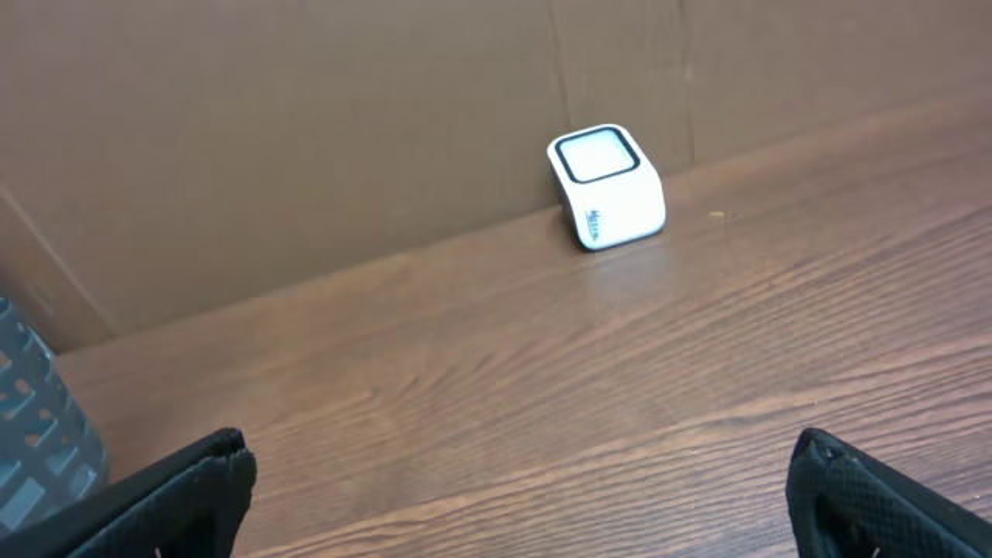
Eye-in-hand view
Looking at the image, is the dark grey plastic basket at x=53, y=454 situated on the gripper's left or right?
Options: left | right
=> left
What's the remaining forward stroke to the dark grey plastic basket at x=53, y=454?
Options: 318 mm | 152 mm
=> 152 mm
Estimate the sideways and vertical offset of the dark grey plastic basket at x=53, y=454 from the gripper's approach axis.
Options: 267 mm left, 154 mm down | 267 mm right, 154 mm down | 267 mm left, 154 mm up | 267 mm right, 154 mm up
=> 267 mm left, 154 mm down
